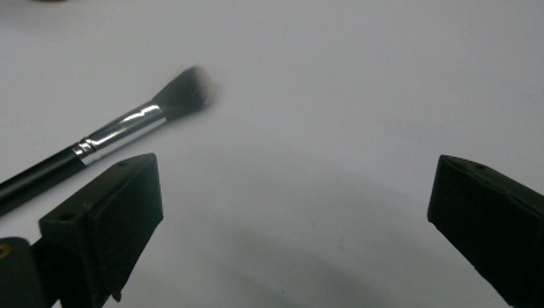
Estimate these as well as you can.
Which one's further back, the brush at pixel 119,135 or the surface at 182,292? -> brush at pixel 119,135
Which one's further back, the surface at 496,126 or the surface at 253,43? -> surface at 253,43
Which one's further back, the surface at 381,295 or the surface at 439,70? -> surface at 439,70
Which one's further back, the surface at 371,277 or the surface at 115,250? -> surface at 371,277
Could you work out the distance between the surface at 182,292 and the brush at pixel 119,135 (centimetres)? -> 8.4
